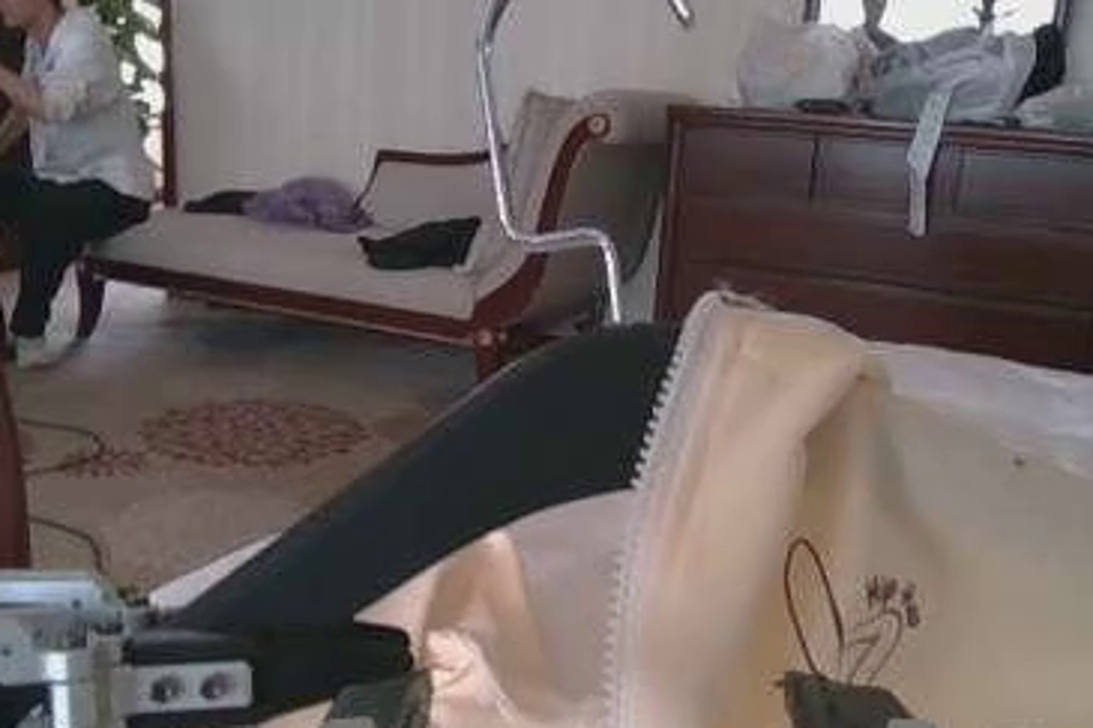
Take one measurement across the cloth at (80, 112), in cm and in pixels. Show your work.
True size ~ 47.5 cm
Edges: (63, 20), (93, 179)
Size in pixels = sqrt((93 - 63)**2 + (179 - 20)**2) = 162 px
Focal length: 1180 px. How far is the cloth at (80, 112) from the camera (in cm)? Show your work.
Depth = focal length * true size / size in pixels = 1180 * 47.5 / 162 = 346.0 cm
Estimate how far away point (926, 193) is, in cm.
287.2
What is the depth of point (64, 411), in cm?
312.5
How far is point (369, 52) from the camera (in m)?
4.01
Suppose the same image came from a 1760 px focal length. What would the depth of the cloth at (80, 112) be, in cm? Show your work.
Depth = focal length * true size / size in pixels = 1760 * 47.5 / 162 = 516.0 cm
